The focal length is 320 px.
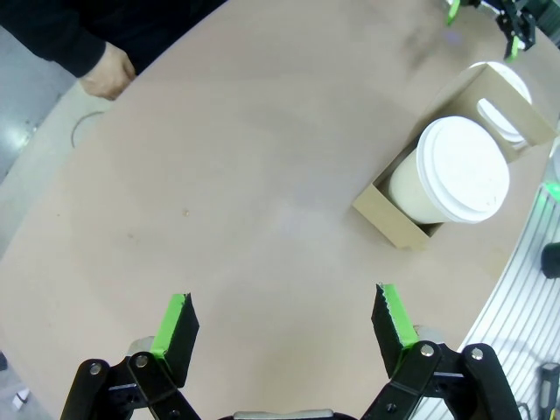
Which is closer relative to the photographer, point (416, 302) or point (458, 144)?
point (458, 144)

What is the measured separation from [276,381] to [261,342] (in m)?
0.053

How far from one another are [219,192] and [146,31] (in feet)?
1.106

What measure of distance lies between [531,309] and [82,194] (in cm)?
86.5

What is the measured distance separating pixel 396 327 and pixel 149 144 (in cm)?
39.5

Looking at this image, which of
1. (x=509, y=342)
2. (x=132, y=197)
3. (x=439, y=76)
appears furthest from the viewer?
(x=509, y=342)

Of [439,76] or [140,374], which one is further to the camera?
[439,76]

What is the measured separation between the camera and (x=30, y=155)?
4.451 feet

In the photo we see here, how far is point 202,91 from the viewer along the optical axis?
41.8 centimetres

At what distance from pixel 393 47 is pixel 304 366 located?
0.485 m

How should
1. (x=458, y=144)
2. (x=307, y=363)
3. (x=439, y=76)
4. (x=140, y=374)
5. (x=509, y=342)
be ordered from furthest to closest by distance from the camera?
(x=509, y=342) > (x=439, y=76) > (x=307, y=363) > (x=458, y=144) > (x=140, y=374)

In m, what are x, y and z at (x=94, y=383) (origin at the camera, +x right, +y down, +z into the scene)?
(-0.058, 0.053, 0.077)

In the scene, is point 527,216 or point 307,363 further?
point 527,216

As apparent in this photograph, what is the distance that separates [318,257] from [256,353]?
0.453 ft

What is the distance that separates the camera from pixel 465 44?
0.449 m

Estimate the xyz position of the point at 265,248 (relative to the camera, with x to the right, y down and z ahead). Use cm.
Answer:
(-1.7, 4.1, 37.8)

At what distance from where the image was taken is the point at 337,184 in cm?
39.4

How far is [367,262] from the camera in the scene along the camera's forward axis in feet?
1.233

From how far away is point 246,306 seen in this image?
0.364m

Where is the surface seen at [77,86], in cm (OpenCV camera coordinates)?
(-115.0, -73.0, 143.8)

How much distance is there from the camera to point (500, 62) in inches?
17.55

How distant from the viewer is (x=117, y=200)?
15.22 inches

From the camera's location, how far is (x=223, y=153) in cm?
40.0
